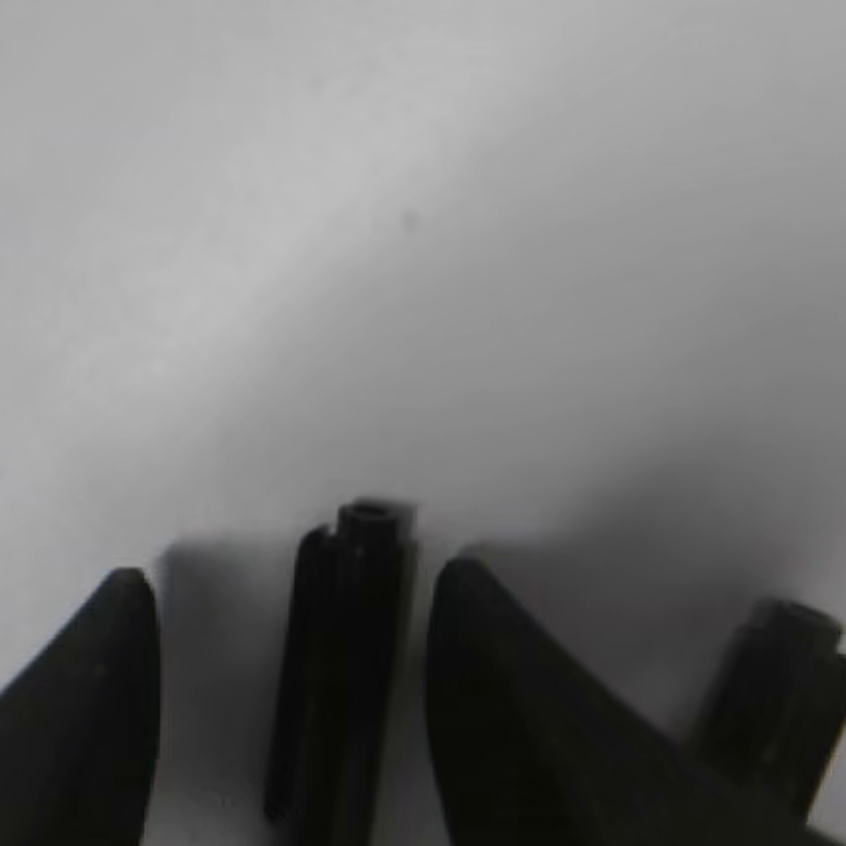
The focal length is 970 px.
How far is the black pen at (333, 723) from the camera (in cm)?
12.5
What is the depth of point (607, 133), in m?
0.112
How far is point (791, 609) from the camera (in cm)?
11.2
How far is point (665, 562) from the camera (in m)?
0.118
